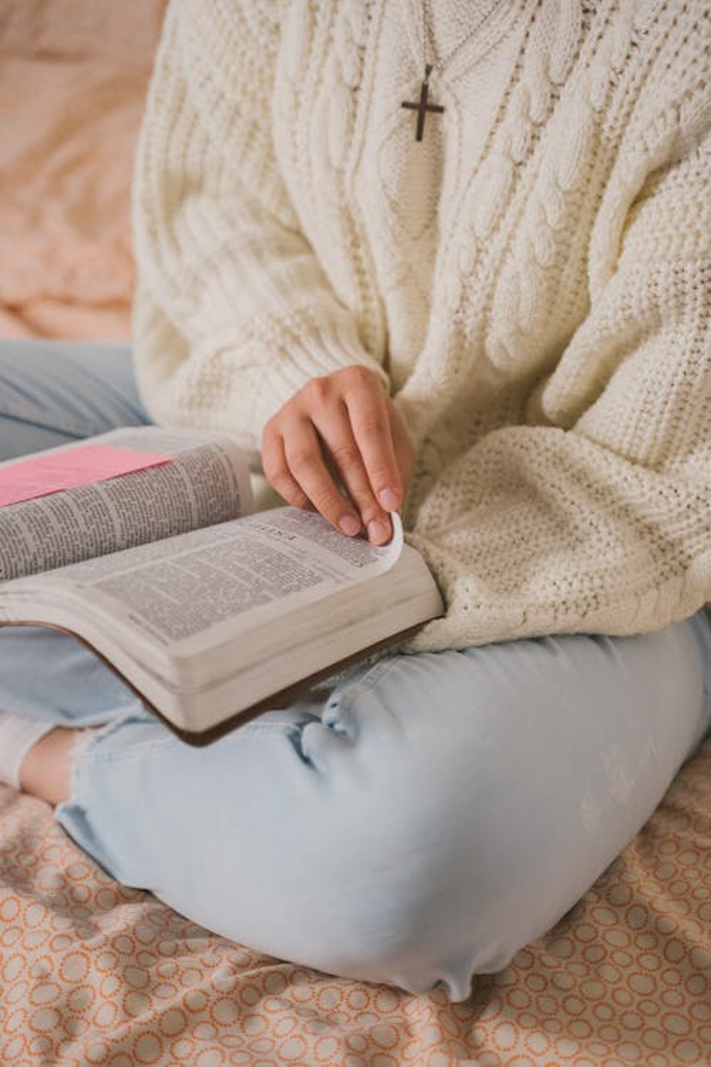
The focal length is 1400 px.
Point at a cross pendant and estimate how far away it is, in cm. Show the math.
Pixel: (423, 105)
Opposite edges: (418, 140), (428, 64)
Size in the image = sqrt((428 - 418)**2 + (140 - 64)**2) = 77 px
True size ~ 4.8 cm
Depth = focal length * true size / size in the image = 1400 * 4.8 / 77 = 87.3 cm
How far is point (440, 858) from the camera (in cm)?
69.6
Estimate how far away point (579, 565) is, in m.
0.794
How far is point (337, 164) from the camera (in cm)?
92.7
